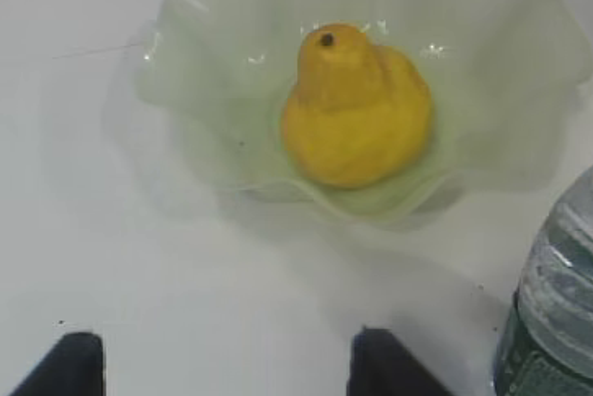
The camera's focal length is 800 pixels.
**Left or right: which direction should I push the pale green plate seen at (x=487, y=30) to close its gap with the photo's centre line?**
left

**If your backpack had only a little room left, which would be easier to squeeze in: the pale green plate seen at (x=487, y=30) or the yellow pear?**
the yellow pear

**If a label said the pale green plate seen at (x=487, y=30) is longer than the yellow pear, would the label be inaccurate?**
no

